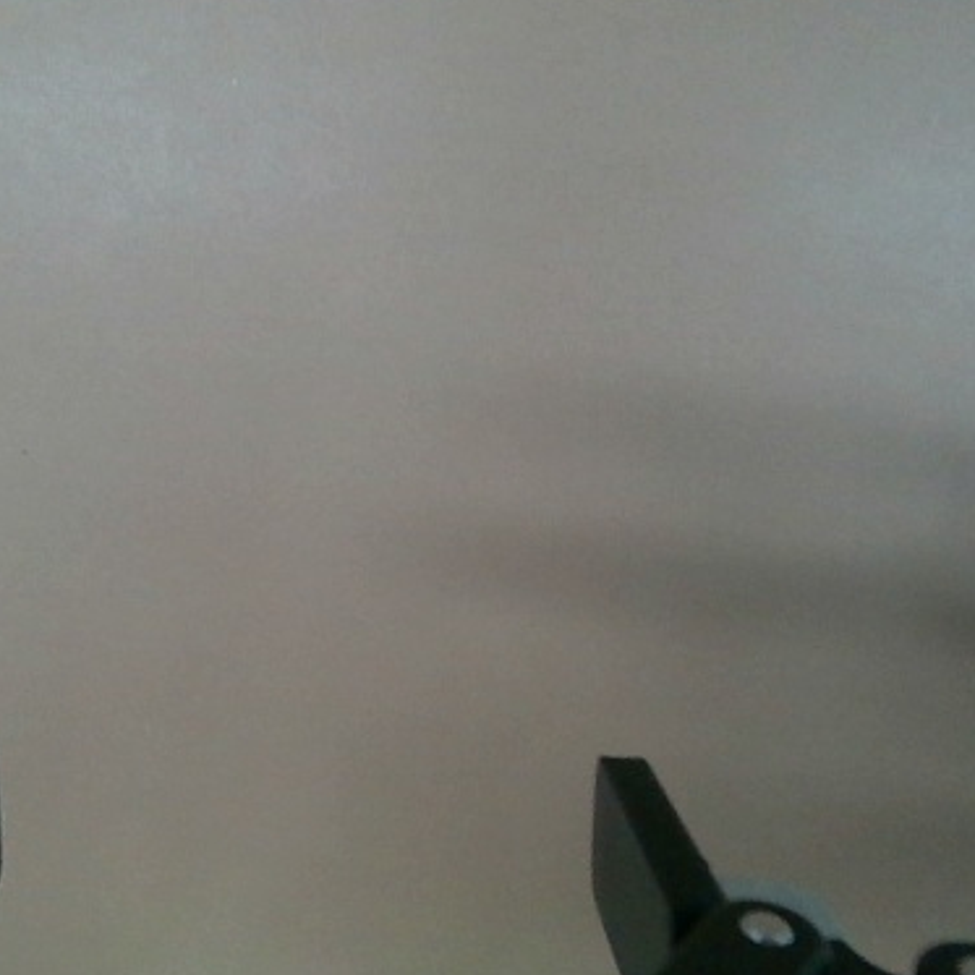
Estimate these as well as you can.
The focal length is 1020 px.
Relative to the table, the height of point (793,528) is 0.0 in.
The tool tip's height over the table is 17.9 in.
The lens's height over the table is 23.8 in.
